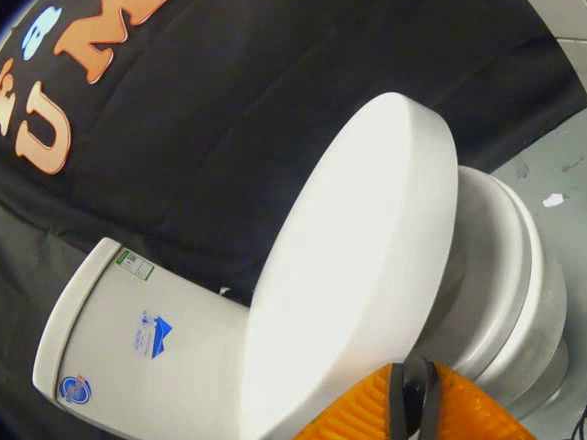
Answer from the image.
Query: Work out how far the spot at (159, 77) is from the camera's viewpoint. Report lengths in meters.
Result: 0.84 meters from the camera.
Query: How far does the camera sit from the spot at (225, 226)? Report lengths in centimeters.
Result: I'd estimate 114 centimeters.
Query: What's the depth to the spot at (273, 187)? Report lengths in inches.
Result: Maybe 41 inches.
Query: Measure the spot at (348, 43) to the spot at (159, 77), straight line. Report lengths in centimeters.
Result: My estimate is 56 centimeters.
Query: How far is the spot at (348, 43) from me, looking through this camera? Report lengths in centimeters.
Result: Maybe 77 centimeters.
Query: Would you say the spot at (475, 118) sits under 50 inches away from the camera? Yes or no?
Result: yes
